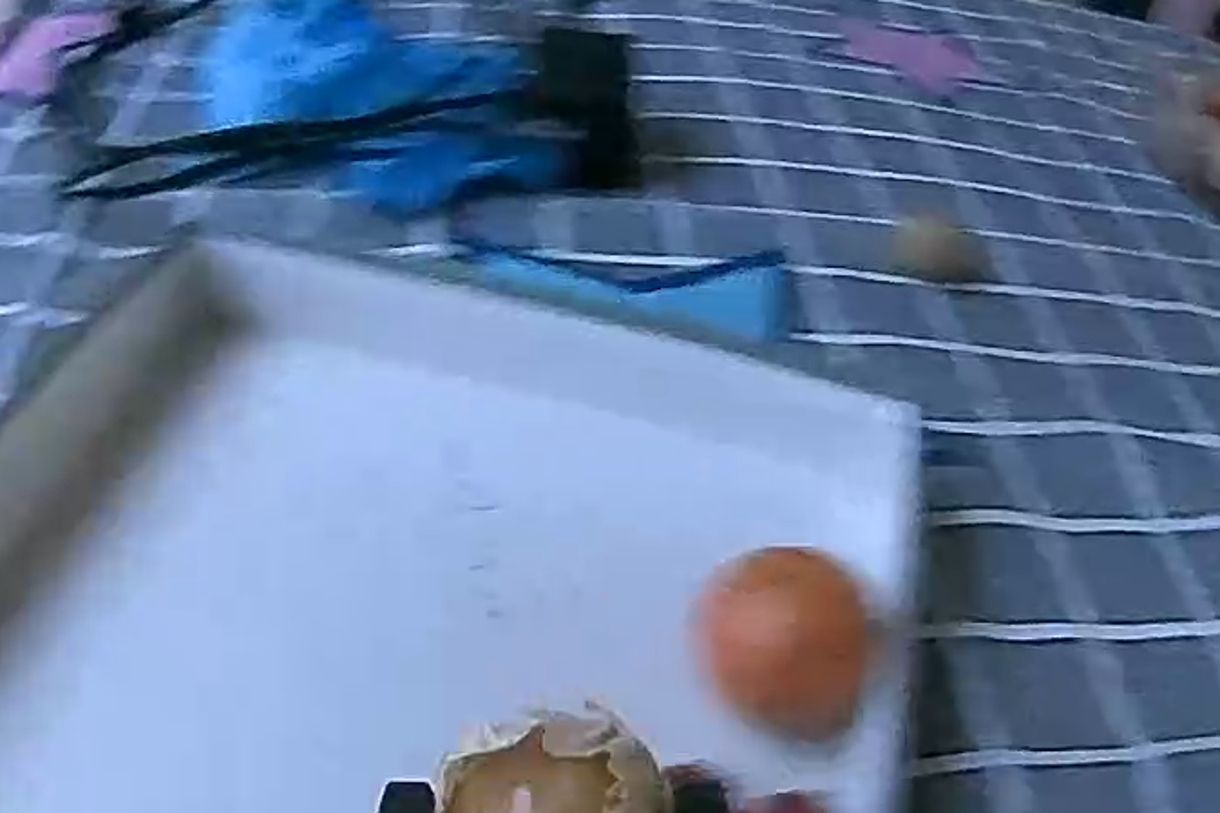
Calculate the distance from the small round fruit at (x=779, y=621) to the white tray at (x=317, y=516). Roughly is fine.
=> 11 centimeters
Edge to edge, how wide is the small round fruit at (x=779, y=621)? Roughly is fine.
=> About 4 centimeters across.
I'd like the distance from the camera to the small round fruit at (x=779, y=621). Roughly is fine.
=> It's roughly 22 centimeters from the lens.
